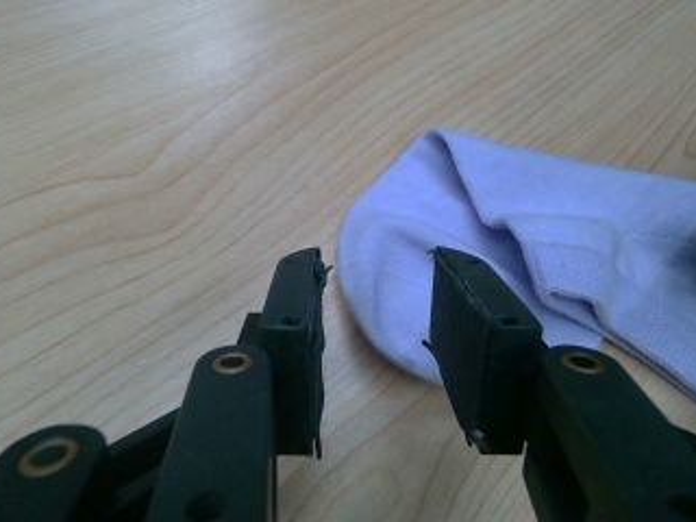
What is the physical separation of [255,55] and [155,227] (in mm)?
88

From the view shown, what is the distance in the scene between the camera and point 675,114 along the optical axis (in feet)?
0.66

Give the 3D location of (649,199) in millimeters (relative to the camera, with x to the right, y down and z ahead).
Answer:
(102, -21, 163)

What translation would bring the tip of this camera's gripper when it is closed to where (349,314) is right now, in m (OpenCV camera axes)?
(-0.005, 0.008, 0.022)

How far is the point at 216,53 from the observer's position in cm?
18.5

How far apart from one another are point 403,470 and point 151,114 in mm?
141

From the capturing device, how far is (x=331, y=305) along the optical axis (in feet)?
0.45

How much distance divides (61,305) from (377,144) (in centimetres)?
11.3

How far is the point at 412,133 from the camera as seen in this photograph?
17.6 centimetres

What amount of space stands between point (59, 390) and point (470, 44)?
0.662 feet

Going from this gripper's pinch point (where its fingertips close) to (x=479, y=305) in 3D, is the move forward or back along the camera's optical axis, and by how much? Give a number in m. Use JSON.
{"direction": "back", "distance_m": 0.037}

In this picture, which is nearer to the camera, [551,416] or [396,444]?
[551,416]

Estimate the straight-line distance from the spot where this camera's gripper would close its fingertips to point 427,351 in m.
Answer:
0.03

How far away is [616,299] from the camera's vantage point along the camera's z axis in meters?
0.14

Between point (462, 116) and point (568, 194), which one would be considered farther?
point (462, 116)

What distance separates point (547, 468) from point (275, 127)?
5.44 inches

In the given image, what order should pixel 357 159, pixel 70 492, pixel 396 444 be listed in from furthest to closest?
pixel 357 159 → pixel 396 444 → pixel 70 492

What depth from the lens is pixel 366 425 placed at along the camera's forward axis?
120mm

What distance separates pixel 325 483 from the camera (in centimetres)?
11.2

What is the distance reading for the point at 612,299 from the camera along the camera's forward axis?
13.6 cm

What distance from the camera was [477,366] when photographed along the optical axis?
0.250 ft

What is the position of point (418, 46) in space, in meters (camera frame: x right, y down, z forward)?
(0.030, -0.092, 0.203)

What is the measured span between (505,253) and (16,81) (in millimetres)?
180

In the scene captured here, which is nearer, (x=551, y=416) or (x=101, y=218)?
(x=551, y=416)

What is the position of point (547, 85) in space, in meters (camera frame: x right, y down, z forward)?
(0.083, -0.073, 0.200)

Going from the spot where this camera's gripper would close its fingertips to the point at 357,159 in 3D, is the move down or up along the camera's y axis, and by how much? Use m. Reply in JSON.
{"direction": "up", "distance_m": 0.043}

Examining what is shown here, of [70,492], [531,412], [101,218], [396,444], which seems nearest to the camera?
[70,492]
